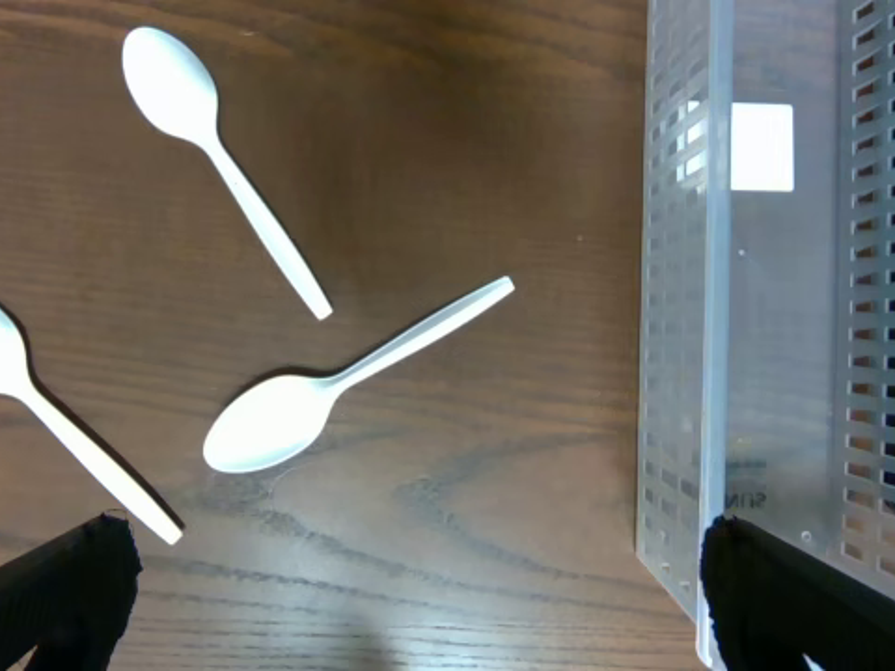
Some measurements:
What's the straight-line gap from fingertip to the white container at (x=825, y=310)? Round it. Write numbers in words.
Thirty-one centimetres
